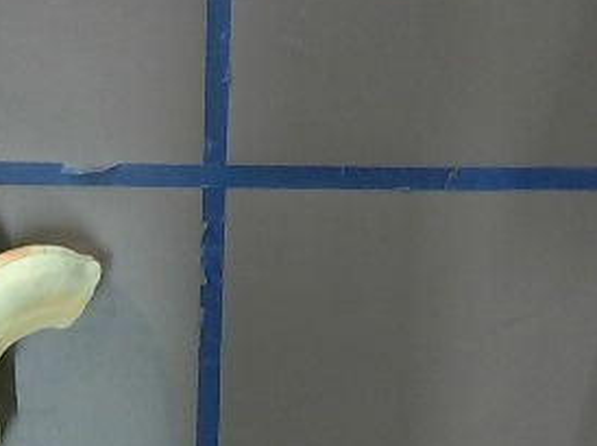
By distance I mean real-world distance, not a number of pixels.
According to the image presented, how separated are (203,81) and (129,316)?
105 mm

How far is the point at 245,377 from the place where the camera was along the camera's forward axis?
435 millimetres

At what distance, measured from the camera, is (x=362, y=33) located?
1.419ft

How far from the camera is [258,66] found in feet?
1.41

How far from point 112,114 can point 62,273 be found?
0.234 feet

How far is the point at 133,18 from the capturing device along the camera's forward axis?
0.42m

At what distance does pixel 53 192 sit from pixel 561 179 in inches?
8.50

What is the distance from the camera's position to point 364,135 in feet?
1.43

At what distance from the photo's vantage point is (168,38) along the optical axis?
0.42 m

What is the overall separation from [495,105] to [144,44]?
0.15 metres

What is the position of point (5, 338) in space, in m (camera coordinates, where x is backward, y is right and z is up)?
(-0.399, -0.119, -0.047)

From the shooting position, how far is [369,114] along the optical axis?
0.43 metres

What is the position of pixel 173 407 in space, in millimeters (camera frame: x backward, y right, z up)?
(-433, -54, -81)

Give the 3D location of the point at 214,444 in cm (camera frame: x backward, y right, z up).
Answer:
(-43.6, -3.6, -9.7)

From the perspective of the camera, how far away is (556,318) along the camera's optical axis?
448mm

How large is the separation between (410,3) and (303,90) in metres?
0.06

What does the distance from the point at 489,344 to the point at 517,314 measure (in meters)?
0.02

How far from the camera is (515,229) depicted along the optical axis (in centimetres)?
44.4

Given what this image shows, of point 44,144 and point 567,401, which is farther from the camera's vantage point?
point 567,401
